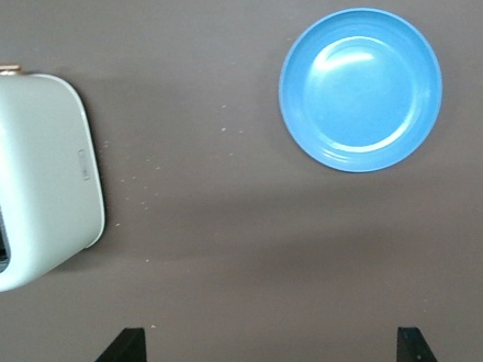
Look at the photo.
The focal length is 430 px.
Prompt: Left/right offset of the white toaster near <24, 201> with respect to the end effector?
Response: 26.3cm left

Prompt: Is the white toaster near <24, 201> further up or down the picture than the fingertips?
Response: Up

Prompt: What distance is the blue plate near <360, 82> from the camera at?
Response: About 53.6cm

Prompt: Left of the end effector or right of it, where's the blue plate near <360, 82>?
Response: Right

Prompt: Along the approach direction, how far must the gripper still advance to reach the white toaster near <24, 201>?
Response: About 25.6cm

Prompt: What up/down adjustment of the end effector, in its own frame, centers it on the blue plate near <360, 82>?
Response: 14.6cm up

